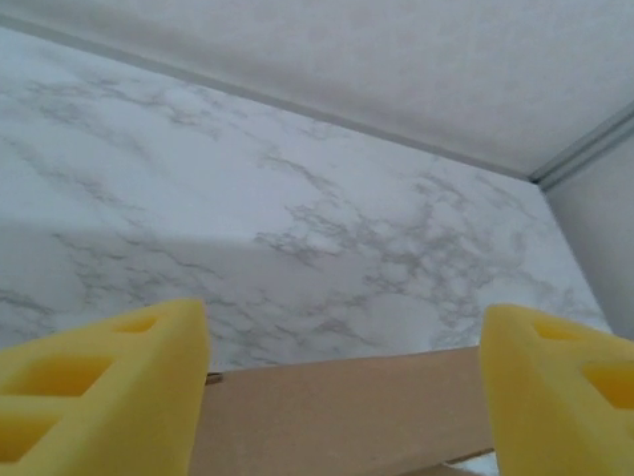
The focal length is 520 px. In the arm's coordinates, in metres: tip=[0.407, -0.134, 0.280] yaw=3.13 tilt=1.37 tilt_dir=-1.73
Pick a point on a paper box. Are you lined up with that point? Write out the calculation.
Paper box: pixel (343, 415)
Where the gripper would land if it went straight down: below the picture
Gap right in the picture ≈ 0.073 m
Gap up in the picture ≈ 0.033 m
Picture right, in the arm's axes = (cos(yaw), sin(yaw)) = (cos(3.13), sin(3.13)) = (-1.000, 0.012)
Picture up, in the arm's axes = (-sin(yaw), cos(yaw)) = (-0.012, -1.000)
Move = gap right · picture right + gap up · picture up = 0.073 · (-1.000, 0.012) + 0.033 · (-0.012, -1.000) = (-0.073, -0.032) m
Goal = tip + move = (0.407, -0.134) + (-0.073, -0.032) = (0.334, -0.166) m
Length of the move = √((-0.073)² + (-0.032)²) = 0.080 m
Lined up (within 0.02 m)? 0.080 ≥ 0.02, so no
